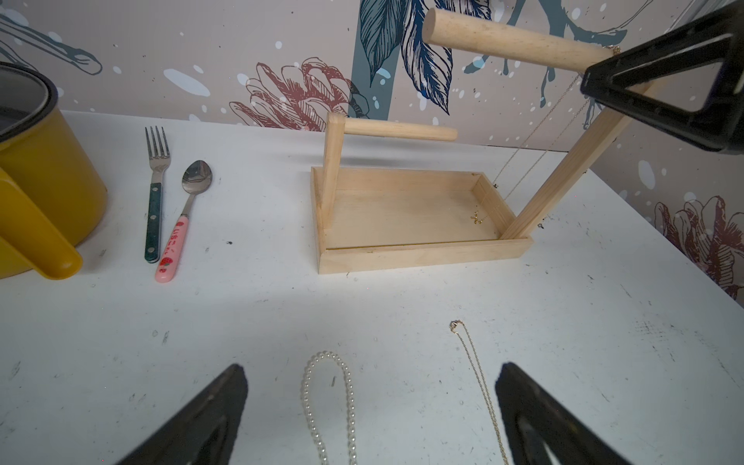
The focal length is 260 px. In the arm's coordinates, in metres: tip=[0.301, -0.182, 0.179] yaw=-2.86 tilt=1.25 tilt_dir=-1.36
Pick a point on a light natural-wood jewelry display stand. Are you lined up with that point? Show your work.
Light natural-wood jewelry display stand: at (393, 218)
Going straight down, the gripper lands at: (326, 445)
Gap right in the image ≈ 0.071 m
Gap up in the image ≈ 0.255 m
Image right, in the arm's axes = (cos(yaw), sin(yaw)) = (cos(-2.86), sin(-2.86)) = (-0.961, -0.278)
Image up, in the arm's axes = (-sin(yaw), cos(yaw)) = (0.278, -0.961)
Move = gap right · image right + gap up · image up = 0.071 · (-0.961, -0.278) + 0.255 · (0.278, -0.961) = (0.003, -0.265) m
Goal = tip + move = (0.301, -0.182) + (0.003, -0.265) = (0.304, -0.447) m
Distance to move = √(0.003² + (-0.265)²) = 0.265 m
Lined up (within 0.02 m)? 0.265 ≥ 0.02, so no
